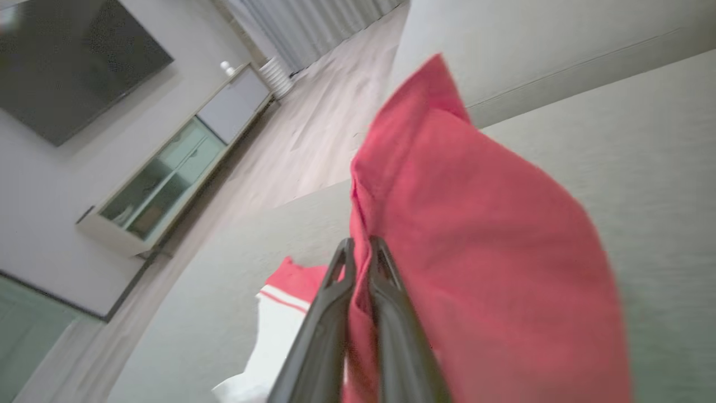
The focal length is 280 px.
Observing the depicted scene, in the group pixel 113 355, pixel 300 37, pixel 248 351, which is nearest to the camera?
pixel 248 351

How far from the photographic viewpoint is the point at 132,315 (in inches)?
62.69

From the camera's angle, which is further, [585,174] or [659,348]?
[585,174]

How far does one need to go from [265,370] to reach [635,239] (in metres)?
0.284

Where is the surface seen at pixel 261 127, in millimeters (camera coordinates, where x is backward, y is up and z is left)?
(-2748, 966, 971)

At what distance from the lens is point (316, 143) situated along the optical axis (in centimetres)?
162.9

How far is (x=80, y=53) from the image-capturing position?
1.730 meters

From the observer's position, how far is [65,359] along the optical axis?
5.933ft

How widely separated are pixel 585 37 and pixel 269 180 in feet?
5.207

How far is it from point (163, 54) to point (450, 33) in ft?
8.617

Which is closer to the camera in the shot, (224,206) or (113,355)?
(113,355)

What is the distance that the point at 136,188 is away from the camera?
176.6 cm

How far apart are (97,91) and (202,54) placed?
112.1cm

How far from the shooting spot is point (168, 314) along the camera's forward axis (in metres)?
0.461

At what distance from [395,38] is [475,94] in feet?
6.941

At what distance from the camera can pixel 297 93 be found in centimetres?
278.9

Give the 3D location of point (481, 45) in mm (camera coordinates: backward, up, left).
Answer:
(-462, 306, -210)

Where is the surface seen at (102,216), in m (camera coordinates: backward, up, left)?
(-1.575, 0.044, 1.508)

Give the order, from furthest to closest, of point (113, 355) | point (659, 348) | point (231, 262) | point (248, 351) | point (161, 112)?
point (161, 112)
point (113, 355)
point (231, 262)
point (248, 351)
point (659, 348)

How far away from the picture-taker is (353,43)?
9.432 ft

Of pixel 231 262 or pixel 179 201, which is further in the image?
pixel 179 201

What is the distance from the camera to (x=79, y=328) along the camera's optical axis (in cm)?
203.2

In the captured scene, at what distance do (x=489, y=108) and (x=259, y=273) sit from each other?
0.409 m
